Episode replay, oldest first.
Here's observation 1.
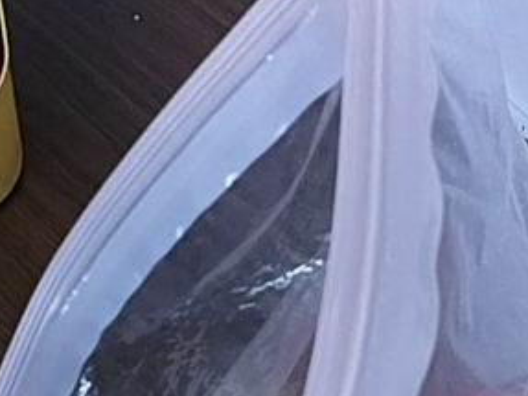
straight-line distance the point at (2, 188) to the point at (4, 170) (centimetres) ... 2
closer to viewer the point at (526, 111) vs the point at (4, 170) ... point at (4, 170)
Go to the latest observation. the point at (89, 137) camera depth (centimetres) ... 40
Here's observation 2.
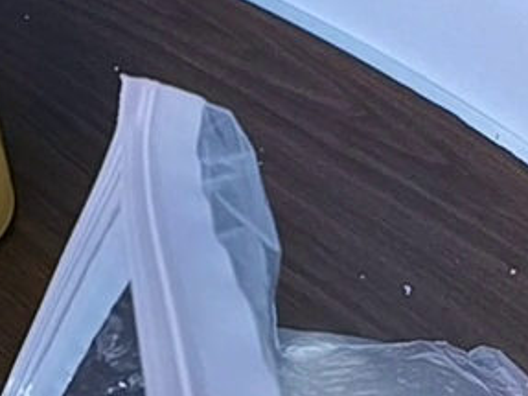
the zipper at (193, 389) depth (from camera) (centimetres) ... 6
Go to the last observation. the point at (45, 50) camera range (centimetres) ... 49
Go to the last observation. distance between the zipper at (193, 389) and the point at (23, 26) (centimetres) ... 52
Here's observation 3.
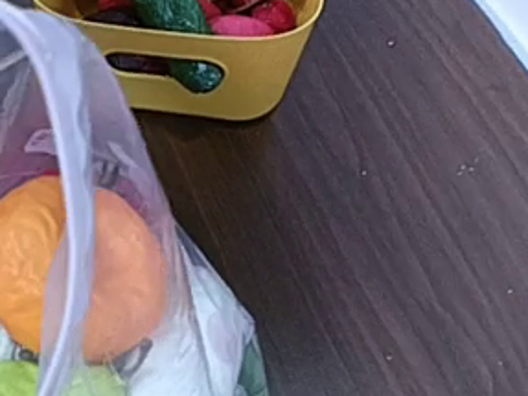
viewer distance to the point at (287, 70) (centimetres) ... 45
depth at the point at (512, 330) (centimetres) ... 45
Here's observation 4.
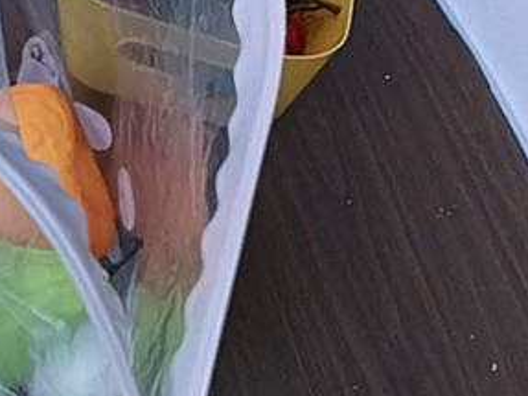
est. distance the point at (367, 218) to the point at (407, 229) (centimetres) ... 4
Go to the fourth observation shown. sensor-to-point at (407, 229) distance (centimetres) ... 51
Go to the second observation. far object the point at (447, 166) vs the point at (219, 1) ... point at (219, 1)
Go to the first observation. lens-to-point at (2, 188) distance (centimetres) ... 35
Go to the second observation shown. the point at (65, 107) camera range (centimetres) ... 46
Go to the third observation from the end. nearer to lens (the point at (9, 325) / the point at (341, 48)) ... point at (9, 325)
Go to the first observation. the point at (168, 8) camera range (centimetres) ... 46
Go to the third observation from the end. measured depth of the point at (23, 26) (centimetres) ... 51
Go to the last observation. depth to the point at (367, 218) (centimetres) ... 50
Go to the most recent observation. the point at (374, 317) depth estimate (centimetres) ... 46
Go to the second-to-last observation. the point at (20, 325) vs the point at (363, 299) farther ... point at (363, 299)
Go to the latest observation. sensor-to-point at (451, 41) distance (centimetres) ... 65
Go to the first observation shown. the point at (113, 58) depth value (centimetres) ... 43
